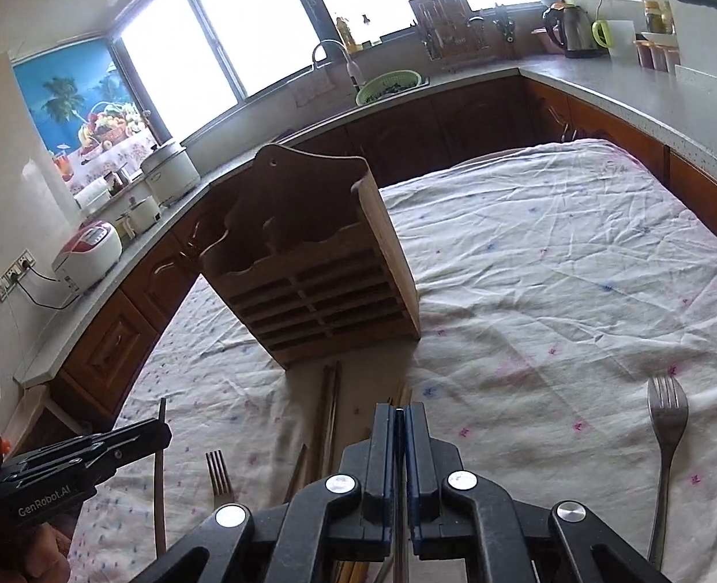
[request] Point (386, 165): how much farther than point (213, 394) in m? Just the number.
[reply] 1.001
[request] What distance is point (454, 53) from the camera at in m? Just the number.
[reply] 1.299
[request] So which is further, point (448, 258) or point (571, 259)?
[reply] point (448, 258)
